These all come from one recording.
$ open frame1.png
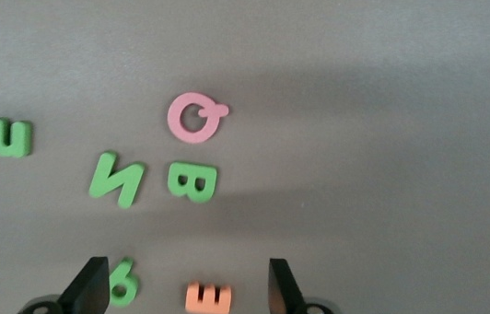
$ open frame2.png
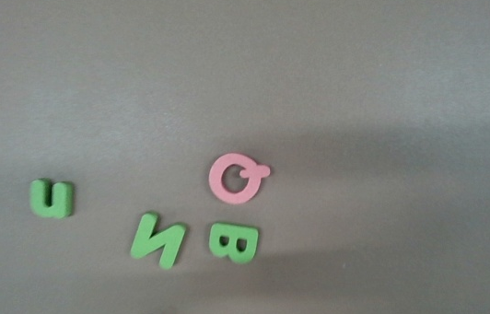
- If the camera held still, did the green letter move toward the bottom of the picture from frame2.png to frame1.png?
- No
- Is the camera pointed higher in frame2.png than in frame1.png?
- Yes
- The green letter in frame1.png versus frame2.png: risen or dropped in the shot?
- Risen
